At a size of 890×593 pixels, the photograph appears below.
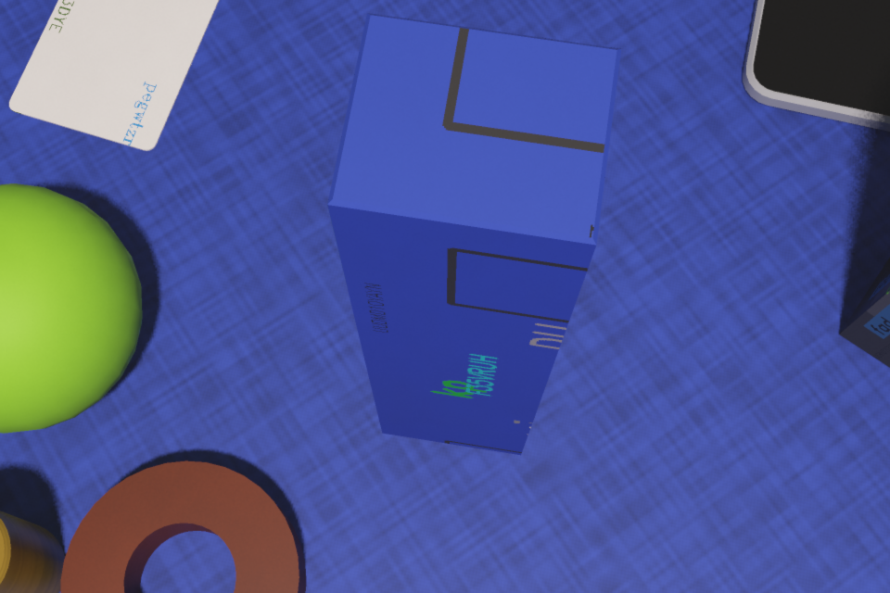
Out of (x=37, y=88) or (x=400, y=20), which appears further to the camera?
(x=37, y=88)

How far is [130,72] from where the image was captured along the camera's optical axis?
15.84 inches

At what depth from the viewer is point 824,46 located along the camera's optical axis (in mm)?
398

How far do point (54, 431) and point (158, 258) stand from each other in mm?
65

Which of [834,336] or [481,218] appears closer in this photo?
[481,218]

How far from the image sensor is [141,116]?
397 mm

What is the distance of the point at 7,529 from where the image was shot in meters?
0.307

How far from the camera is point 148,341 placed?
1.223ft

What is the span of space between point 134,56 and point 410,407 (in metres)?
0.173

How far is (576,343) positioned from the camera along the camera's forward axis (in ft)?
1.224

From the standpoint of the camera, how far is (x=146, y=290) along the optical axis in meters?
0.378

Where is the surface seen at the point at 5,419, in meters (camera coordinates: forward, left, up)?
(0.322, 0.122, -0.034)

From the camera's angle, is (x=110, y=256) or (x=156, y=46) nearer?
(x=110, y=256)

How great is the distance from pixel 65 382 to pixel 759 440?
0.209 m

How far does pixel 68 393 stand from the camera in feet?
1.062

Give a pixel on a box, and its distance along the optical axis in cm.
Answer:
[468,219], 18.6 cm

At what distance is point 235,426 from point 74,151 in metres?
0.112

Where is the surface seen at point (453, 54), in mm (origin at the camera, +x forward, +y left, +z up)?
(195, -1, 41)
